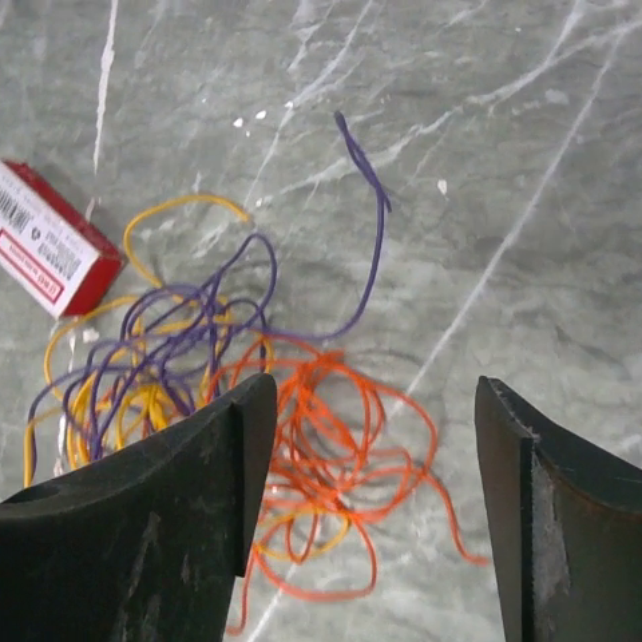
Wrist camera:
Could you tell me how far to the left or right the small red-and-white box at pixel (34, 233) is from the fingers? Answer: 6.1 in to the left.
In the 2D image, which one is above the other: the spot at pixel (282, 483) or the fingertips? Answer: The fingertips.
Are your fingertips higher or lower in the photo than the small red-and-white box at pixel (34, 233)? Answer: Lower.
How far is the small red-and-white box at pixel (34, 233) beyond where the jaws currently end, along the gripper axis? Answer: 4.4 in.
